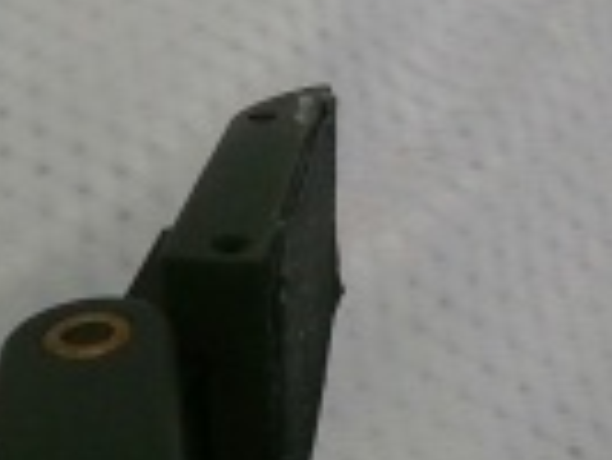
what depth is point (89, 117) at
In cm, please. Around 17.4 centimetres
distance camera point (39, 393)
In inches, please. Around 2.7 inches
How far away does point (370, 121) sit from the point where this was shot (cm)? Around 18.5 centimetres
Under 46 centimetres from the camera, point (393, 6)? Yes
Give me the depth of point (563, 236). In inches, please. Around 7.3 inches
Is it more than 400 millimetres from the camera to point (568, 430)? No
